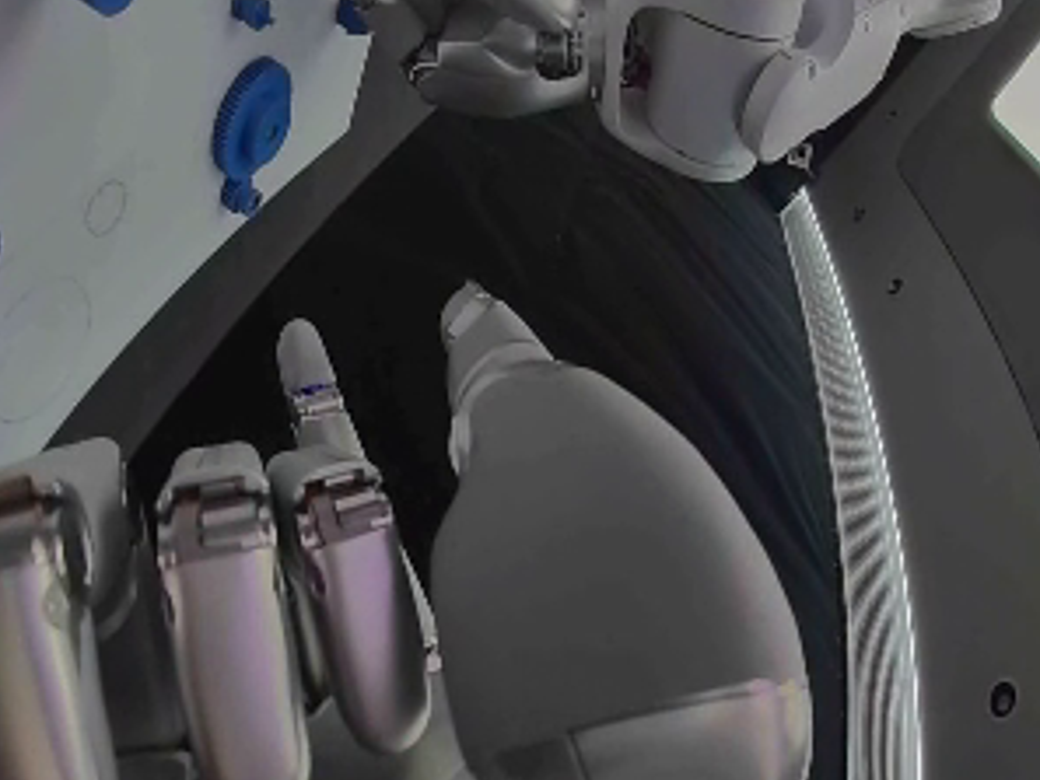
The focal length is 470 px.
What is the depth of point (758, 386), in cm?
136.0
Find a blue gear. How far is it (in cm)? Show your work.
Location: (253, 120)
Edge pixels: (220, 202), (275, 65)
Size in pixels = √((275 - 220)² + (202 - 65)²) = 148 px
Actual size ≈ 7.6 cm
Distance = focal length · actual size / size in pixels = 470 · 7.6 / 148 = 24.1 cm
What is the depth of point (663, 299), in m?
1.288
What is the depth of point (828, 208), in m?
2.043
